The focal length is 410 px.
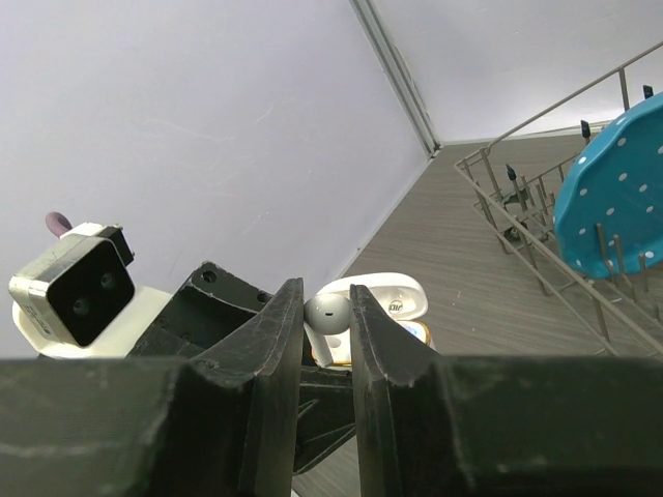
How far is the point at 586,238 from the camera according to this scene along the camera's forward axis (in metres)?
0.385

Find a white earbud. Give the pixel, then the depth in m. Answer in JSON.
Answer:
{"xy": [327, 314], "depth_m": 0.142}

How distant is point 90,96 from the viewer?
0.540 metres

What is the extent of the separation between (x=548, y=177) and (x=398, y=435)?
68.4 cm

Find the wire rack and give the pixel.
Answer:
(547,272)

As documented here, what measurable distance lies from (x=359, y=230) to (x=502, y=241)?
376mm

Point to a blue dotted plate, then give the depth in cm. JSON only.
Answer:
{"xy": [612, 198], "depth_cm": 36.2}

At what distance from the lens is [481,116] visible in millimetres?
830

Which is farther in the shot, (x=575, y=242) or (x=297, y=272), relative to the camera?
(x=297, y=272)

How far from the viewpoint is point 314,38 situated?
0.736m

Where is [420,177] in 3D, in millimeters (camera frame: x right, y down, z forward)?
(182, -147, 849)

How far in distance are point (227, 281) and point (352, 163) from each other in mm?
645

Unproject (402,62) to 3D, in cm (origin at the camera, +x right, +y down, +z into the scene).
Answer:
(14.5, -38.7, 84.3)

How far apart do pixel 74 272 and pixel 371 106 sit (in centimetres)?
74.9

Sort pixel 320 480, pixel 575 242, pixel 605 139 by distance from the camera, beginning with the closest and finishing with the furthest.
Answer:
pixel 605 139 → pixel 575 242 → pixel 320 480

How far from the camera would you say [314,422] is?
7.20 inches

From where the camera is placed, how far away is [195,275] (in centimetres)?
21.4

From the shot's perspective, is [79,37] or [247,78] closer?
[79,37]

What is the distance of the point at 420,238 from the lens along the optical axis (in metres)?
0.708

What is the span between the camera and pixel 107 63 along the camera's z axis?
546mm

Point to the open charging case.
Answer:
(384, 300)
